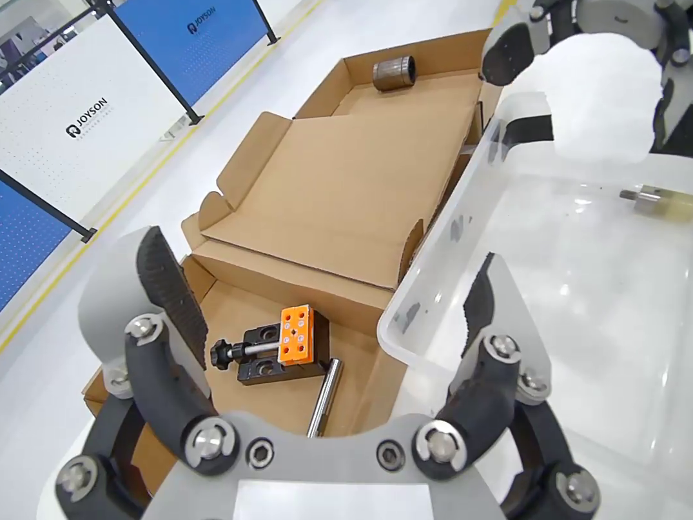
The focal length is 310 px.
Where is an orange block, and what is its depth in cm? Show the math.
Pixel: (298, 320)
Edge pixels: (295, 307), (296, 364)
Span in the image = √((296 − 295)² + (364 − 307)²) = 57 px
True span ≈ 5.6 cm
Distance = focal length × true span ÷ span in the image = 310 × 5.6 ÷ 57 = 30.5 cm
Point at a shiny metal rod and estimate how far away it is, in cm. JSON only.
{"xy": [335, 368], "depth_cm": 30.6}
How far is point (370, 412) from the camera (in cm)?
24.2
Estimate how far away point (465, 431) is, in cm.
6.5
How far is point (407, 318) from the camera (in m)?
0.249
